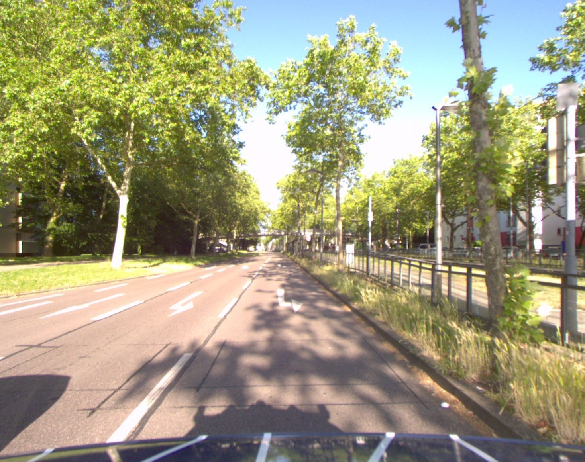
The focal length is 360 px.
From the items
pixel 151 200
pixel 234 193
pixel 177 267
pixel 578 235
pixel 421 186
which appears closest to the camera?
pixel 578 235

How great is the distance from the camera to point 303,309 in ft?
31.4

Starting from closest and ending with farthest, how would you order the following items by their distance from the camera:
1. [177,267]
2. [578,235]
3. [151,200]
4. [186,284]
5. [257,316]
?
[578,235], [257,316], [186,284], [177,267], [151,200]

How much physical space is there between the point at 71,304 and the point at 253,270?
15.8m

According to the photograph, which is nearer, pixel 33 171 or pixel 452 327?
pixel 452 327

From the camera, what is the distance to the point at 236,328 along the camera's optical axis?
754cm

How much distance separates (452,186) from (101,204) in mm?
35547

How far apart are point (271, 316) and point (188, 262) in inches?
1045

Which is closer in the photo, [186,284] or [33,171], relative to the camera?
[186,284]

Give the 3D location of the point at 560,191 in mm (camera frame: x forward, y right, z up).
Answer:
(6023, 4108, 602)

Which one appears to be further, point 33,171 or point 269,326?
point 33,171

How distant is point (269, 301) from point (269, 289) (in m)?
3.35

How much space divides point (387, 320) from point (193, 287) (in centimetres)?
1084

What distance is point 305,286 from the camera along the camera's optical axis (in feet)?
49.6

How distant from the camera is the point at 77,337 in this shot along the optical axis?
7038 millimetres

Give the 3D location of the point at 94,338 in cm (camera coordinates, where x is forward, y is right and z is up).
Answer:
(694, -405, -216)

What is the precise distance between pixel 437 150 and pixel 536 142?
3094 centimetres

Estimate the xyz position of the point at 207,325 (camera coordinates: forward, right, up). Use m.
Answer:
(7.82, -1.95, -2.11)

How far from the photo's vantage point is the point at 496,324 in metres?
4.26

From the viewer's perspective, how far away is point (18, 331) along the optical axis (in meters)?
7.42

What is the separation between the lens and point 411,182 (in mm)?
43748

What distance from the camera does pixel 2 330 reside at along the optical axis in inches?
299

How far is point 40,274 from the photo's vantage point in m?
16.7
